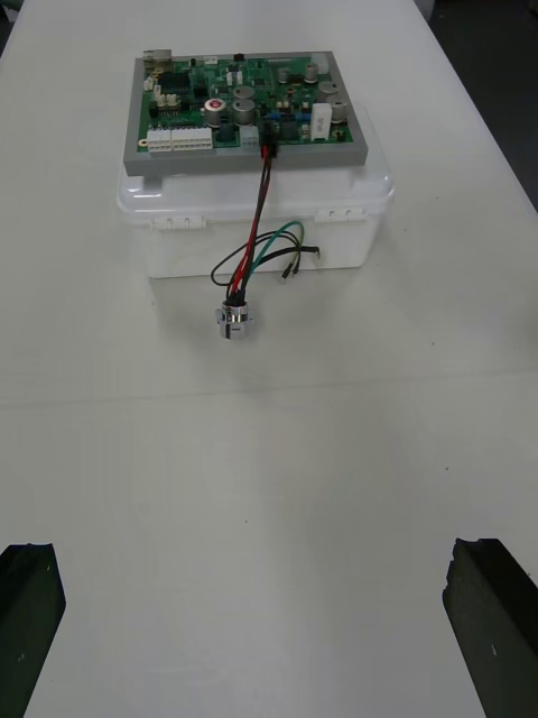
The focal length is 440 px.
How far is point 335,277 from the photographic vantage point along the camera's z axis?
48.2 cm

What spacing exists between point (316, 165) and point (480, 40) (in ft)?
8.449

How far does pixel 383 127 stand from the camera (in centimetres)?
63.3

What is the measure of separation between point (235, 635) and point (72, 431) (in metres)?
0.212

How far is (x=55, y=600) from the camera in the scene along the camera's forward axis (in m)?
0.101

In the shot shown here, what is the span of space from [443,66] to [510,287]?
48.1 centimetres

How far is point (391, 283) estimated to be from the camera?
0.480 m

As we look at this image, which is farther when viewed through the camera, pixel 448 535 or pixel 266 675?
pixel 448 535

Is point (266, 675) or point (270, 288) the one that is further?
point (270, 288)

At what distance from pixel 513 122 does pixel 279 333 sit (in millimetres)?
2001

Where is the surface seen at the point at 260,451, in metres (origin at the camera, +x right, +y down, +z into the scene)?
(-0.004, 0.081, 0.379)

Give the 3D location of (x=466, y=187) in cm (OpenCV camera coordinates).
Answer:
(26.2, -22.0, 56.7)

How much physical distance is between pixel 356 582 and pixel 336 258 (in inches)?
11.72

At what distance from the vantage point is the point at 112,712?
0.284m

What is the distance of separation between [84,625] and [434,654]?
0.811 ft

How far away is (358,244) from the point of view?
17.02 inches

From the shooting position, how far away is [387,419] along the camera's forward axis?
1.303ft

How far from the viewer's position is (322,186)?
376mm

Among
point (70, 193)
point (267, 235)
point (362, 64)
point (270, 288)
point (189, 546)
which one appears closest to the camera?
point (189, 546)

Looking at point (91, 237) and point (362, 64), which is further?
point (362, 64)

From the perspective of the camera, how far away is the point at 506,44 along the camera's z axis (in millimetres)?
2200

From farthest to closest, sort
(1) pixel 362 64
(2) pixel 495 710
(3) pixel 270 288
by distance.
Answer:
(1) pixel 362 64 → (3) pixel 270 288 → (2) pixel 495 710

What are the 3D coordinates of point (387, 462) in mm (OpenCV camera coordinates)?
(104, 90, 376)
